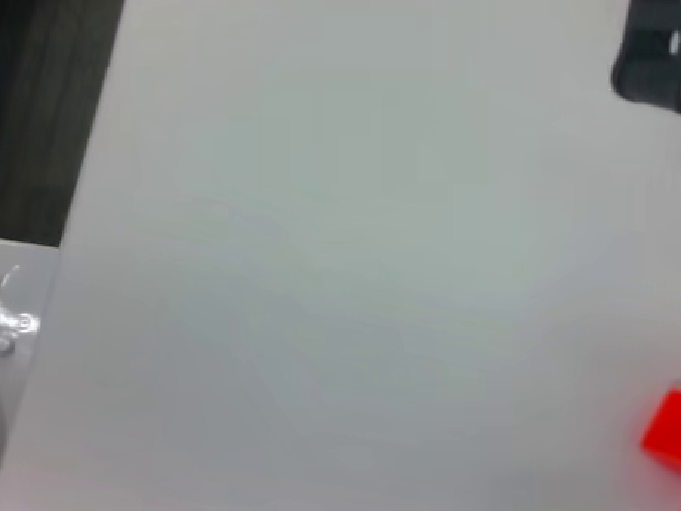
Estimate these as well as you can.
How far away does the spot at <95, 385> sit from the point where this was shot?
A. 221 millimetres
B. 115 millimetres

A. 221 millimetres

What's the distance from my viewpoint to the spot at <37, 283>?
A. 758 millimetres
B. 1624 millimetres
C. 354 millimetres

A. 758 millimetres

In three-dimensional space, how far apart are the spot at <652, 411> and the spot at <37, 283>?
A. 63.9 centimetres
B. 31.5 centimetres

A. 63.9 centimetres

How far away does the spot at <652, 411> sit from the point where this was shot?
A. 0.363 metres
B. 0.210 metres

B. 0.210 metres

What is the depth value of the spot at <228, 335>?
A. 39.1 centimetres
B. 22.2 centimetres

B. 22.2 centimetres

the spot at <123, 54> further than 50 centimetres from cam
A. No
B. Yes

A. No

